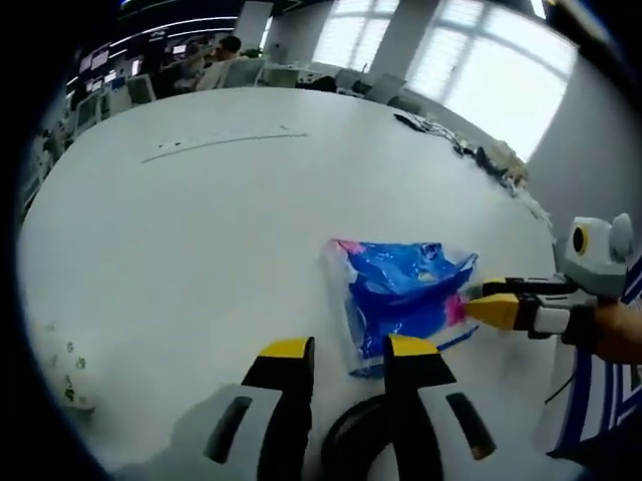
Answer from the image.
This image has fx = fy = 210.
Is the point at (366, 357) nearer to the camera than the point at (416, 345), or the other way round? The point at (416, 345).
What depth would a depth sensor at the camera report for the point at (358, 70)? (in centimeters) 235.5 cm.
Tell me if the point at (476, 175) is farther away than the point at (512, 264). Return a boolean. True
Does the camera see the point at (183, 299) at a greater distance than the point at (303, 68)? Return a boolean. False
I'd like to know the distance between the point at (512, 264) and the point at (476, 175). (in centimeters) 44.6 cm.
